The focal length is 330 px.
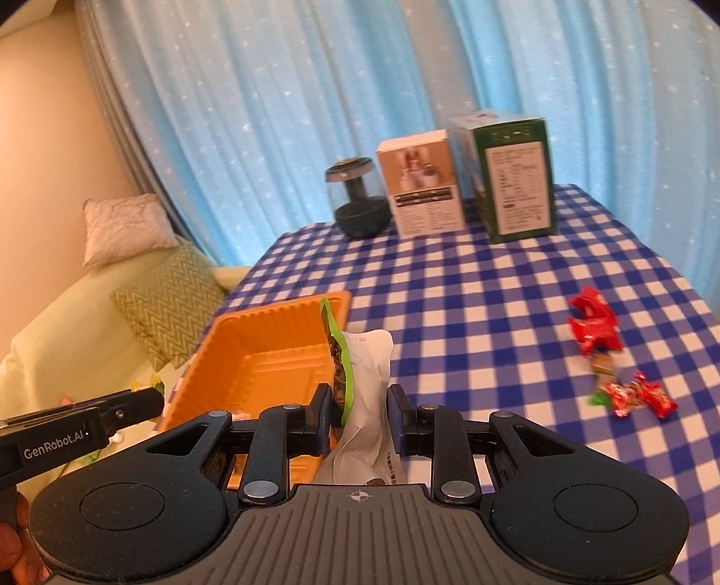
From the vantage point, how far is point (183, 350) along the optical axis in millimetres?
1172

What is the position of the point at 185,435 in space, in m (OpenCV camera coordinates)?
(-0.046, 0.033, 0.077)

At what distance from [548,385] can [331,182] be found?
56.9 centimetres

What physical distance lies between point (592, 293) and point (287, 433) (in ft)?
1.324

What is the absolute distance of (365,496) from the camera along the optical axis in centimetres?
5.6

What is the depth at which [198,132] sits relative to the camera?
3.536 ft

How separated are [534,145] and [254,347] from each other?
1.765ft

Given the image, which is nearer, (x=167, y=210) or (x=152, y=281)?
(x=152, y=281)

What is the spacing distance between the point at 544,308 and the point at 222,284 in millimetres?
1269

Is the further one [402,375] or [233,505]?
[402,375]

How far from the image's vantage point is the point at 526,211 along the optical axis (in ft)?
1.624

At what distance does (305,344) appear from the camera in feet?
1.562

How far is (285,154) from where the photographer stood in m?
1.005

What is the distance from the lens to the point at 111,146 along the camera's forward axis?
1225mm

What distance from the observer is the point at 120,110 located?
1042mm

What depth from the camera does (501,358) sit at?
0.355 metres

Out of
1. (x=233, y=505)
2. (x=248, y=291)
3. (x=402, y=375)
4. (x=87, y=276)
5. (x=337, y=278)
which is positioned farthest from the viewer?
(x=87, y=276)

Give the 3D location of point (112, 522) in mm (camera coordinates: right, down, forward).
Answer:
(-43, 37, 38)

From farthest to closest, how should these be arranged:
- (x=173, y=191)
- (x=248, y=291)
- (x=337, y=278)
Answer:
(x=173, y=191), (x=248, y=291), (x=337, y=278)

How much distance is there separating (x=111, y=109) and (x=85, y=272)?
80.4 cm

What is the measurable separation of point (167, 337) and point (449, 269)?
3.578 ft

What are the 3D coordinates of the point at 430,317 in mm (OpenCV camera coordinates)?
(97, 7, 449)

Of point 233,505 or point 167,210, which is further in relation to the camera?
point 167,210
